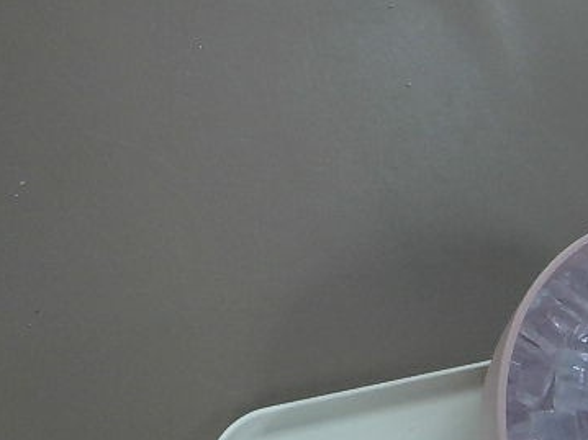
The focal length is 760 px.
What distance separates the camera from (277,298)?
0.393 m

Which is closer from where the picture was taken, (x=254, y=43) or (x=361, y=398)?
(x=361, y=398)

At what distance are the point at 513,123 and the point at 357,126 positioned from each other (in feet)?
0.322

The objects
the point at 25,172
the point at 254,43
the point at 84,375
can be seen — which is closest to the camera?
the point at 84,375

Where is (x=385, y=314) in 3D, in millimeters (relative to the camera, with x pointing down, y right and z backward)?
(50, 48, -397)

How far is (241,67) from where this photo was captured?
0.448 m

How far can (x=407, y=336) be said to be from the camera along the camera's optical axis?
1.292ft

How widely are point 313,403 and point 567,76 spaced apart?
0.893 ft

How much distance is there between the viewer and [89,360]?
14.37 inches

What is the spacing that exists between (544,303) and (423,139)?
0.503ft

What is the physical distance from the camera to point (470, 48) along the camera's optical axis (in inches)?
18.95

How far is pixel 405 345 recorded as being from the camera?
15.41 inches

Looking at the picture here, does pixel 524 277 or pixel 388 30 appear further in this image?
pixel 388 30

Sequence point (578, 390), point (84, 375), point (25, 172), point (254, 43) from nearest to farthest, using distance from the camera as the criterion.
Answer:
point (578, 390), point (84, 375), point (25, 172), point (254, 43)

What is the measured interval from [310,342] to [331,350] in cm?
1.2

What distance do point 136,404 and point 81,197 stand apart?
0.112 m

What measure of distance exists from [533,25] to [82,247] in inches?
12.43

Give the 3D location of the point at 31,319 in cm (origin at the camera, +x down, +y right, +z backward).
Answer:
(4.8, -12.5, -36.9)

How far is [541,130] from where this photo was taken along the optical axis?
463 mm

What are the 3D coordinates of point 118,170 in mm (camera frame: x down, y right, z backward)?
(-25, -92, -409)

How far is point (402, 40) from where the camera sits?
475mm

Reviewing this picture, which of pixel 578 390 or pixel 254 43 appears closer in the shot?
pixel 578 390

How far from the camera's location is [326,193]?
0.422 m
